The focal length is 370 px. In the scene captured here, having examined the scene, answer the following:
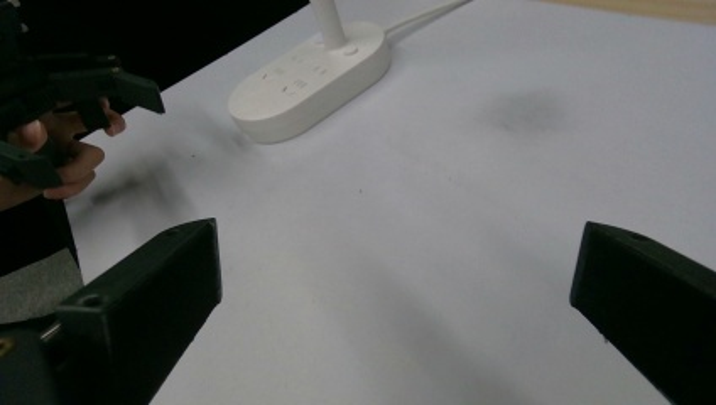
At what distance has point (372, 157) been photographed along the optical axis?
0.987 ft

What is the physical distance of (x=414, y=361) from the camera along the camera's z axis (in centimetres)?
19.2

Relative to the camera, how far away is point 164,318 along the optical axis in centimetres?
7.2

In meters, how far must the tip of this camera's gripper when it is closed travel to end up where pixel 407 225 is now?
0.139

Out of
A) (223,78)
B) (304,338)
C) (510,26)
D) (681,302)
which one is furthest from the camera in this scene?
(223,78)

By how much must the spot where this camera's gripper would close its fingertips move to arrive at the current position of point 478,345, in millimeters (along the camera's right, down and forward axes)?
(54, 67, 76)

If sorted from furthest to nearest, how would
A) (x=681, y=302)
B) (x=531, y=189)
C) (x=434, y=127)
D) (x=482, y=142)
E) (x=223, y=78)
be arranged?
(x=223, y=78) > (x=434, y=127) > (x=482, y=142) > (x=531, y=189) > (x=681, y=302)

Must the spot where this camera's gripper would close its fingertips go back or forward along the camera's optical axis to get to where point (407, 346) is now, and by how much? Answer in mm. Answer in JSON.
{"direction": "forward", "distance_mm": 85}

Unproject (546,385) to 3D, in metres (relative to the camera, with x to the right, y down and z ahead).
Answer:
(0.087, 0.085, 0.168)

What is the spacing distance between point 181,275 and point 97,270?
294mm

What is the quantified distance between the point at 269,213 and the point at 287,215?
0.72 inches

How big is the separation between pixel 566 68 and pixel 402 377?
0.911 ft

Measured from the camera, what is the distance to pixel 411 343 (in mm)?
198

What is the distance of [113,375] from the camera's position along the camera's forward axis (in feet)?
0.197

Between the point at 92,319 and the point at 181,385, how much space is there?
0.196 meters

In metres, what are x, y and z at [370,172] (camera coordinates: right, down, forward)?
(0.010, -0.023, 0.290)

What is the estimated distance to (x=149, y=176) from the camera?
1.242 ft

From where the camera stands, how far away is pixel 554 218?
22.1cm

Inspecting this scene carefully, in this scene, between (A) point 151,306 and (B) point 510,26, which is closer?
(A) point 151,306

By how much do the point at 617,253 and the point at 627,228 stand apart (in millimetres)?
158

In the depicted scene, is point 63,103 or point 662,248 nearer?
point 662,248

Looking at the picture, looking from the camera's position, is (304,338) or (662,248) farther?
(304,338)

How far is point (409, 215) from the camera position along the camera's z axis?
253mm

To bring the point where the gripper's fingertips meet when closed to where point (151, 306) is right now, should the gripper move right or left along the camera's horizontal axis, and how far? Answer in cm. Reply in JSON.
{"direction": "left", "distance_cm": 4.8}

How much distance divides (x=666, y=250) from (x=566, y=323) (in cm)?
12.7

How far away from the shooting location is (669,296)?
0.068 meters

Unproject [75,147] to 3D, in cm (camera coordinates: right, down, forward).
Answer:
(-24.9, -4.8, 32.2)
